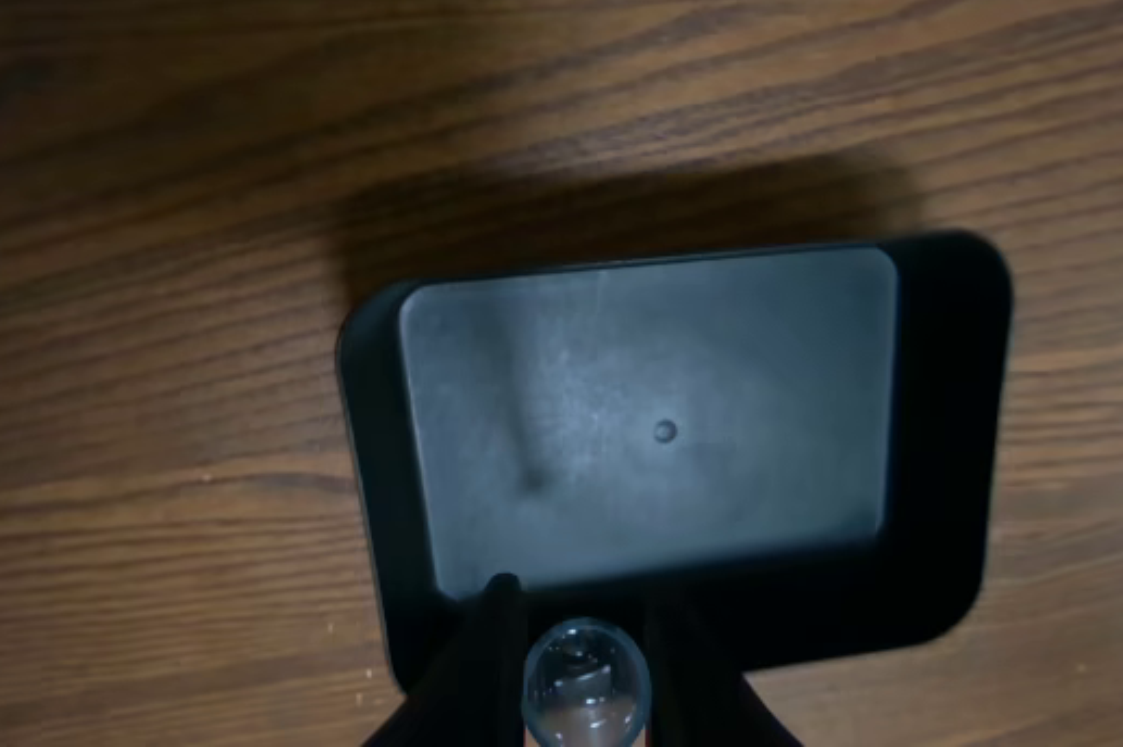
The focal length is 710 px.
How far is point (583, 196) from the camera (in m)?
0.213
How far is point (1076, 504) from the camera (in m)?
0.271
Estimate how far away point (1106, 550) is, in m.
0.279
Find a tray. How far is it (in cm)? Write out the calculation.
Location: (948, 444)
Opposite edges: (361, 494), (995, 438)
Size in the image = √((995 − 361)² + (494 − 438)²) = 636 px
True size ≈ 18.3 cm
Distance = focal length × true size / size in the image = 710 × 18.3 / 636 = 20.4 cm
